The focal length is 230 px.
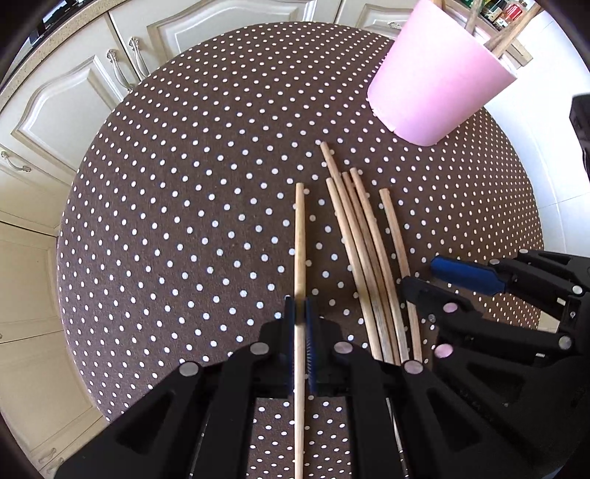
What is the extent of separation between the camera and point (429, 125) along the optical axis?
0.431 feet

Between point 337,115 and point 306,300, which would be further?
point 337,115

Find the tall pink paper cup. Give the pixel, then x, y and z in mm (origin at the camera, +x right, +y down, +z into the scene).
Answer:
(438, 81), at (87, -102, 91)

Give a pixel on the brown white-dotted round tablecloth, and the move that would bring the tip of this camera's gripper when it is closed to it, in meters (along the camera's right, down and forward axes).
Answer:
(166, 228), offset (-0.080, -0.045, -0.007)

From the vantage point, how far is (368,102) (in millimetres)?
156

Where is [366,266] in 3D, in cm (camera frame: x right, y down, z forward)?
(4.2, 1.2, 13.2)

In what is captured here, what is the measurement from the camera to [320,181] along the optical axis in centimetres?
14.0

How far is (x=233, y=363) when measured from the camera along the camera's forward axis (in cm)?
6.9

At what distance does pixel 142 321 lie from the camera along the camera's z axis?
11.4cm

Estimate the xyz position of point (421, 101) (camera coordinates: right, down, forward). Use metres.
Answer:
(0.085, -0.099, 0.115)

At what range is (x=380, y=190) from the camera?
144mm

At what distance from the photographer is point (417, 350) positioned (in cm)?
13.0

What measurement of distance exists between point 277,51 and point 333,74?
5.8 centimetres

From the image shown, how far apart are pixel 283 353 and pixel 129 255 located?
4.54 inches

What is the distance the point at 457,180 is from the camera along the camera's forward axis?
0.525ft

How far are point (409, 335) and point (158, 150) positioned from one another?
0.22 meters

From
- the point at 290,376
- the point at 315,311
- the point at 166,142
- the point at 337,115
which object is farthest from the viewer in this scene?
the point at 337,115

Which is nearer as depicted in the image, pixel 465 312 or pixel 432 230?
pixel 465 312

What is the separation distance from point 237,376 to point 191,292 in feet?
0.24
